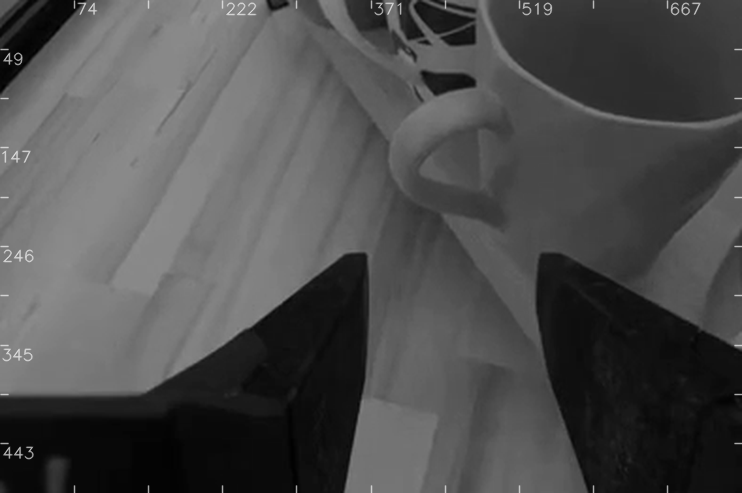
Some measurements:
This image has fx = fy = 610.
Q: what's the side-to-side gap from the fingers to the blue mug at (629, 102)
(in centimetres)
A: Right 7.0 centimeters.
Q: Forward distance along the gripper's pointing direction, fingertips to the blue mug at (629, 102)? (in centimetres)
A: Approximately 12.1 centimeters.
